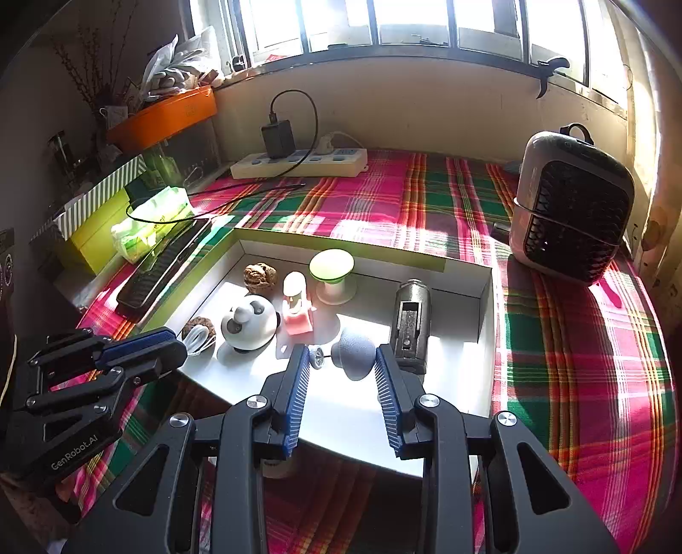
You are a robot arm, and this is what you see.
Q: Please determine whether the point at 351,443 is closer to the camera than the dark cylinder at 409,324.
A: yes
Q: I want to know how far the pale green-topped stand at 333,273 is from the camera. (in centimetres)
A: Around 19.2 centimetres.
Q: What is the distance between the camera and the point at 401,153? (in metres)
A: About 0.440 metres from the camera.
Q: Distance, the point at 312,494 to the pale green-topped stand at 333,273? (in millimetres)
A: About 151 millimetres, straight-line.
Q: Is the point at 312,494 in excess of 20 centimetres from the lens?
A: no
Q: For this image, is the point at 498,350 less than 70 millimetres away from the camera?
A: no
